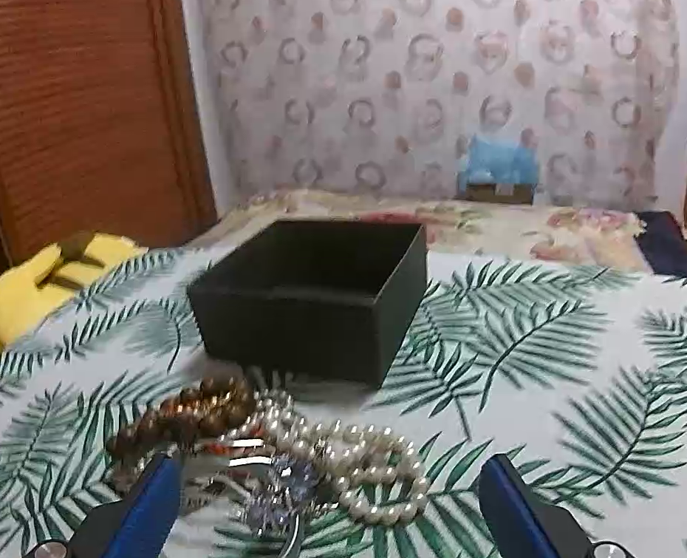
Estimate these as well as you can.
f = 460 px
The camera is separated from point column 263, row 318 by 0.9 ft.
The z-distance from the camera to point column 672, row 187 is 5.9 ft.
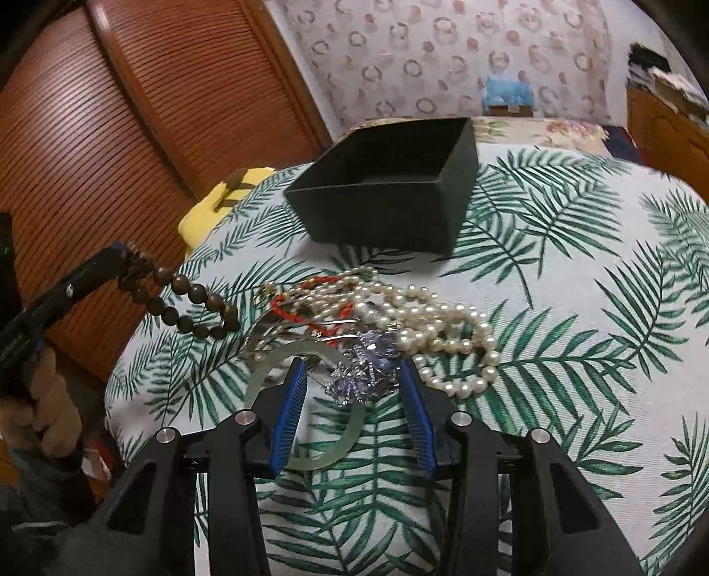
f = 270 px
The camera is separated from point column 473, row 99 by 4.7 ft.
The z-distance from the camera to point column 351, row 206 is 0.6 ft.
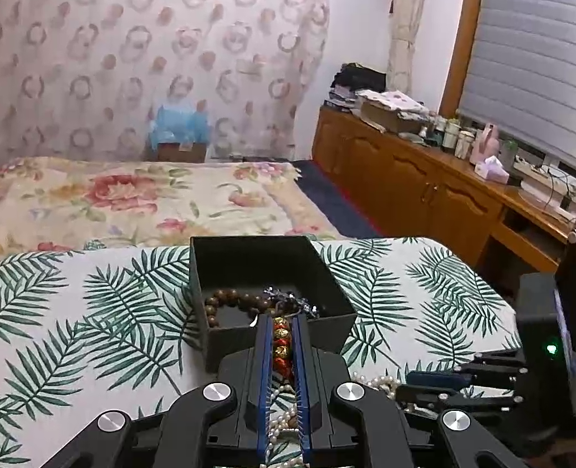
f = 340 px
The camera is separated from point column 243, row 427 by 0.2 ft.
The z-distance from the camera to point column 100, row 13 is 4.7 ft.
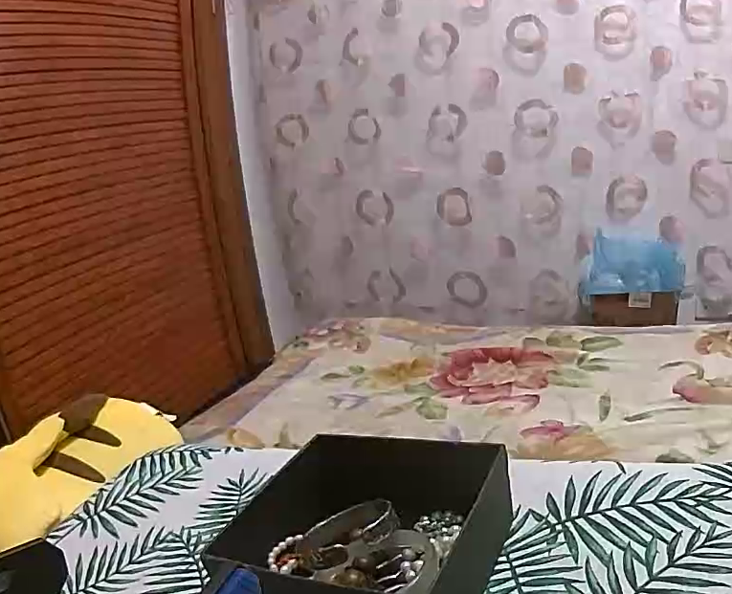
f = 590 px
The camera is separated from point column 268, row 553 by 1.0 ft.
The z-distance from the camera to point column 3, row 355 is 2.9 ft.
